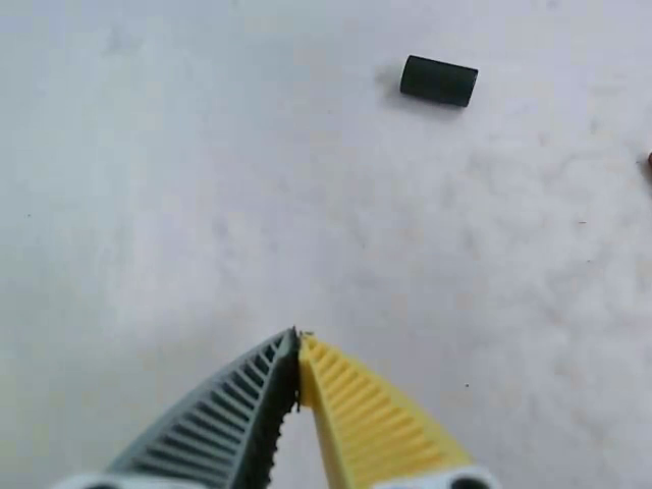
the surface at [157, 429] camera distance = 87 millimeters
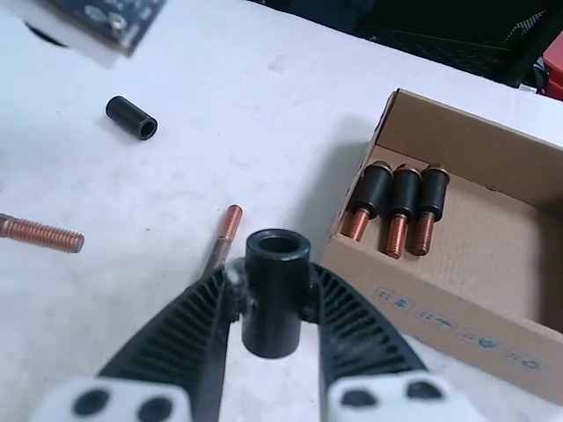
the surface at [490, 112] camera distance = 337 millimeters
